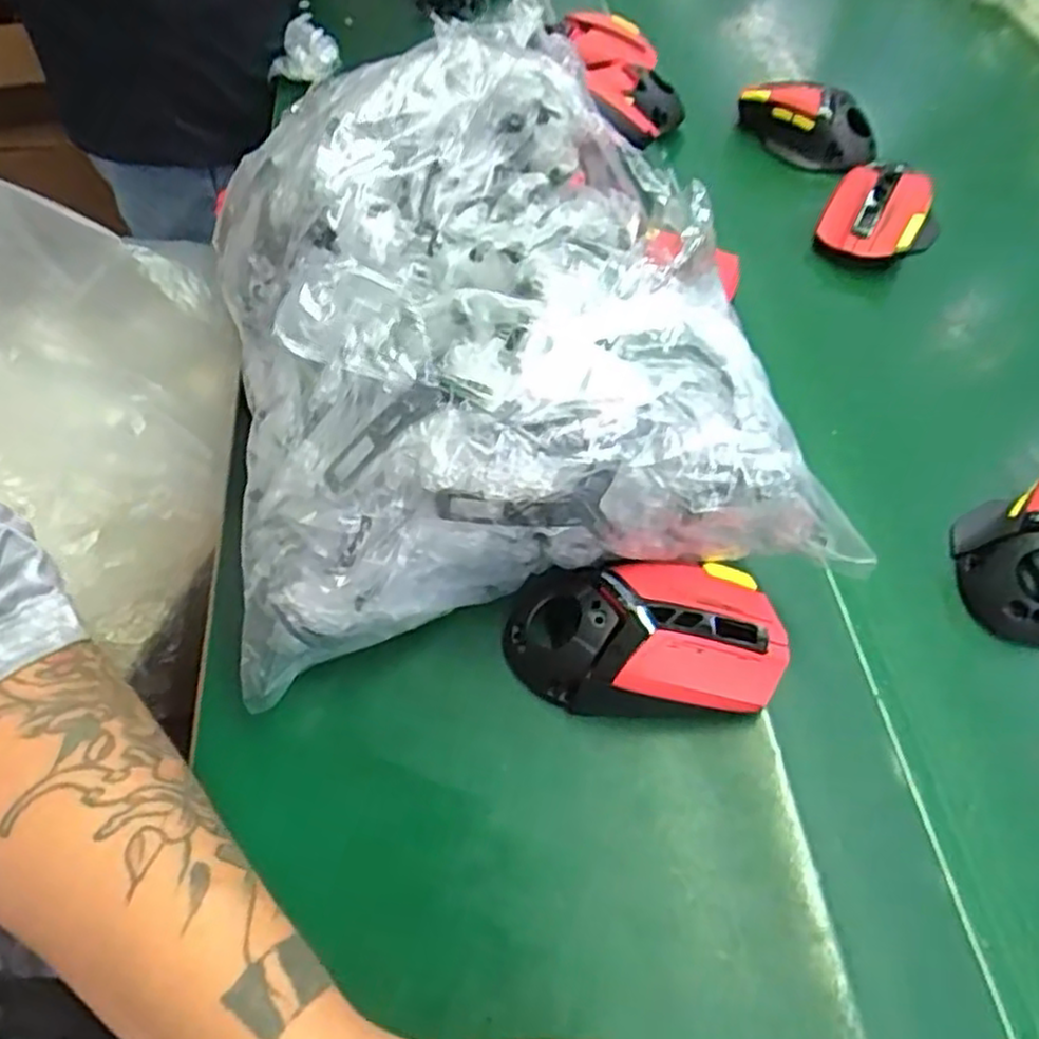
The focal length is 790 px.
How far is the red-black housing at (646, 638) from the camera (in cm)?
34.7
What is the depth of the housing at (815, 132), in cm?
61.4
